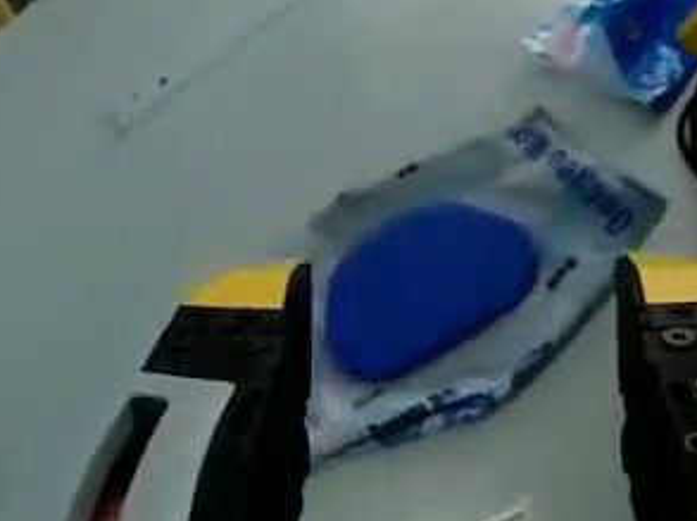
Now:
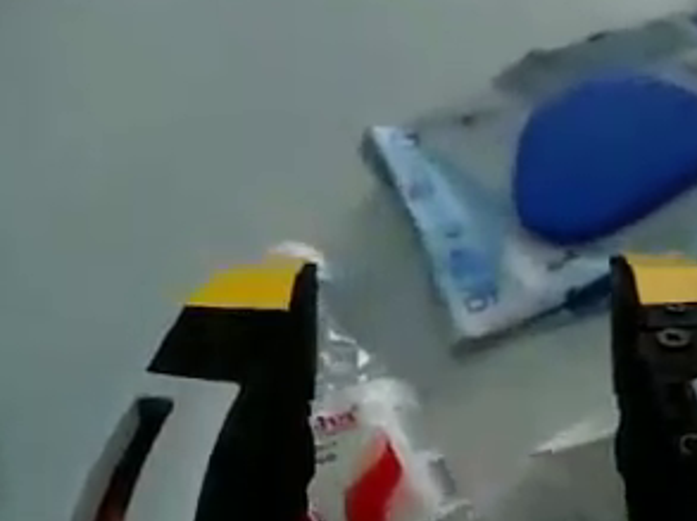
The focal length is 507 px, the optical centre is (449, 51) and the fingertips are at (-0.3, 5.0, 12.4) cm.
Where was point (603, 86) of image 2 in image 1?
[414, 220]
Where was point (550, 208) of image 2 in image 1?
[357, 350]
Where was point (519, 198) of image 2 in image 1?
[330, 341]
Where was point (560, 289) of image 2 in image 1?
[363, 424]
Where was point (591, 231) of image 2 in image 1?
[399, 368]
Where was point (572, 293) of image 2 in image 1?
[374, 429]
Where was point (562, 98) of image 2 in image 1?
[374, 237]
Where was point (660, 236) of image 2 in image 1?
[465, 372]
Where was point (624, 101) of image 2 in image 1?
[435, 234]
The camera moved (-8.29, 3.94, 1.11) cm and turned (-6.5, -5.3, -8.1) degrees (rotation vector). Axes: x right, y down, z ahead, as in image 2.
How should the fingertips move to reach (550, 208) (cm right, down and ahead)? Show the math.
In image 1: (357, 350)
Lens distortion: too large to triangulate
Depth by eye ≈ 20.4 cm
Right of the camera ≈ 4.3 cm
Down from the camera ≈ 6.6 cm
Offset = (right, down, depth) - fingertips = (4.3, 6.6, 20.4) - (-0.3, 5.0, 12.4) = (4.6, 1.6, 8.0) cm
Between the fingers? no
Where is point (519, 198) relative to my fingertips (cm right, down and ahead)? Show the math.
In image 1: (330, 341)
Lens distortion: too large to triangulate
Depth by eye ≈ 21.0 cm
Right of the camera ≈ 3.0 cm
Down from the camera ≈ 6.3 cm
Offset = (right, down, depth) - fingertips = (3.0, 6.3, 21.0) - (-0.3, 5.0, 12.4) = (3.3, 1.3, 8.6) cm
Between the fingers? no
